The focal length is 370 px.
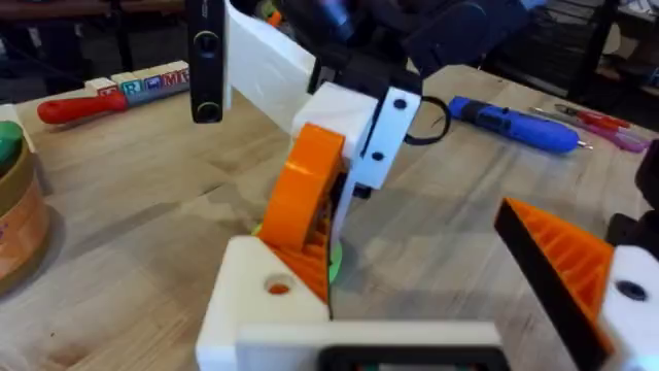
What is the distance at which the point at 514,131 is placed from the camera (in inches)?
24.00

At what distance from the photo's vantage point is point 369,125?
0.655 ft

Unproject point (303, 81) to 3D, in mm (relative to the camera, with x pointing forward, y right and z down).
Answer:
(246, -15, -70)

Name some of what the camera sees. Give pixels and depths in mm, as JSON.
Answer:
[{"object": "holder", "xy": [21, 229], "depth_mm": 280}]

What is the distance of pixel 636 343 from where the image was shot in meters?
0.095

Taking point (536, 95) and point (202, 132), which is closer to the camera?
point (202, 132)

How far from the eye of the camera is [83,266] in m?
0.326

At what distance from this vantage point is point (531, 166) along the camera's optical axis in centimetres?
56.8

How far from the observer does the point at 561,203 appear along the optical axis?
50.1 cm

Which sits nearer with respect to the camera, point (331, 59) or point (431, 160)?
point (331, 59)

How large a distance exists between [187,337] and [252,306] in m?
0.225

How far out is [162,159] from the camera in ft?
1.506

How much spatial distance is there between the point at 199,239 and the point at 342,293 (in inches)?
5.83

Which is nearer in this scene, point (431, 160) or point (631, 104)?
point (431, 160)

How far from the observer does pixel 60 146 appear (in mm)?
452

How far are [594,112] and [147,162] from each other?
83.6cm

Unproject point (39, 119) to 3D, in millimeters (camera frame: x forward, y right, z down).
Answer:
(493, -378, -92)

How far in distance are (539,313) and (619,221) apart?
0.724ft
